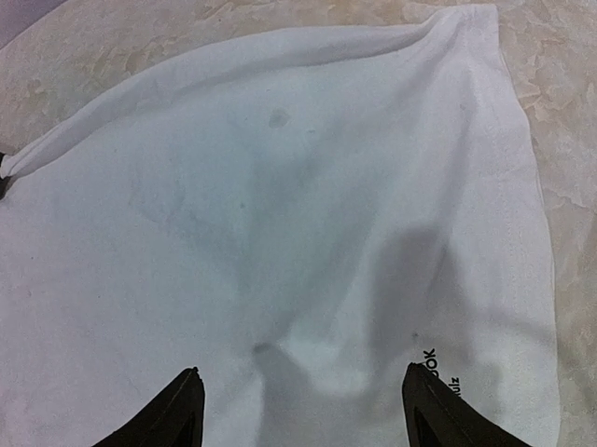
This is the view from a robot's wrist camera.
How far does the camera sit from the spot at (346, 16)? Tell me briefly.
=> The depth is 166 millimetres.
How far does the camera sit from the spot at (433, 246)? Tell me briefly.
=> The depth is 145 millimetres.
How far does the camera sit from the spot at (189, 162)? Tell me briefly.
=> The depth is 168 millimetres.
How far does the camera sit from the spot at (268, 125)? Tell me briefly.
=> The depth is 164 millimetres.
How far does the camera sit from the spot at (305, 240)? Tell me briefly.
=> The depth is 154 millimetres.
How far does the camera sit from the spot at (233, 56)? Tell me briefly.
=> The depth is 173 millimetres.
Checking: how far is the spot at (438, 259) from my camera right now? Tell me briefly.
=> 144 millimetres from the camera.
